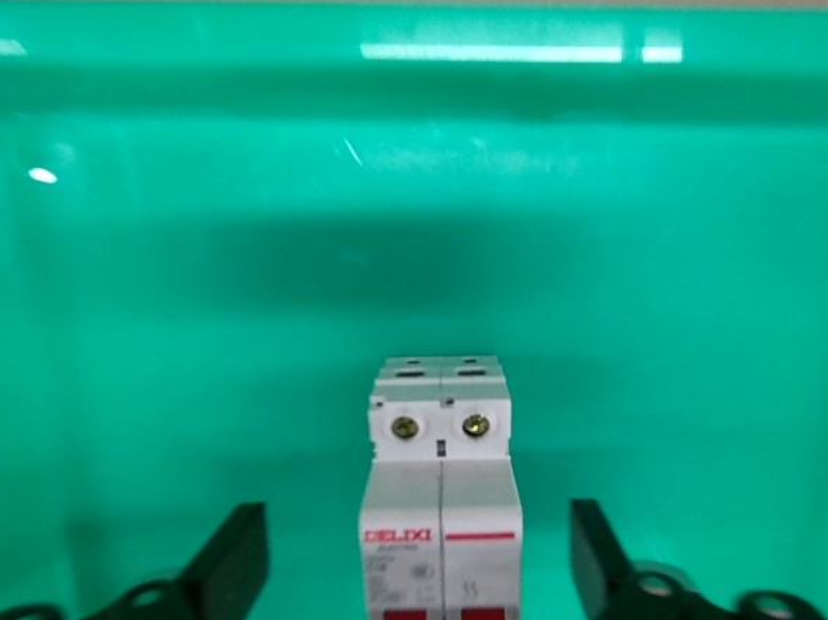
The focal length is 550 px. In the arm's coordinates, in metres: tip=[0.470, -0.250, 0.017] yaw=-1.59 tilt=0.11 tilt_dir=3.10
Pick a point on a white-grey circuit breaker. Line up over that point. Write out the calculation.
White-grey circuit breaker: at (441, 518)
Where the gripper would land: (417, 513)
Gap right in the image: about 0.008 m
Gap up in the image: about 0.023 m
Image right, in the arm's axes = (cos(yaw), sin(yaw)) = (cos(-1.59), sin(-1.59)) = (-0.019, -1.000)
Image up, in the arm's axes = (-sin(yaw), cos(yaw)) = (1.000, -0.019)
Move = gap right * image right + gap up * image up = 0.008 * (-0.019, -1.000) + 0.023 * (1.000, -0.019) = (0.023, -0.008) m
Target = tip + move = (0.470, -0.250) + (0.023, -0.008) = (0.493, -0.258) m
Length of the move = sqrt(0.023^2 + (-0.008)^2) = 0.024 m
Lined up before moving (within 0.02 m)? 0.024 >= 0.02, so no
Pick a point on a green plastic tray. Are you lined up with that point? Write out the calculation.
Green plastic tray: at (679, 255)
Where the gripper would land: (417, 513)
Gap right in the image: about 0.081 m
Gap up in the image: about 0.074 m
Image right, in the arm's axes = (cos(yaw), sin(yaw)) = (cos(-1.59), sin(-1.59)) = (-0.019, -1.000)
Image up, in the arm's axes = (-sin(yaw), cos(yaw)) = (1.000, -0.019)
Move = gap right * image right + gap up * image up = 0.081 * (-0.019, -1.000) + 0.074 * (1.000, -0.019) = (0.072, -0.082) m
Target = tip + move = (0.470, -0.250) + (0.072, -0.082) = (0.542, -0.332) m
Length of the move = sqrt(0.072^2 + (-0.082)^2) = 0.109 m
Lined up (within 0.02 m)? 0.109 >= 0.02, so no
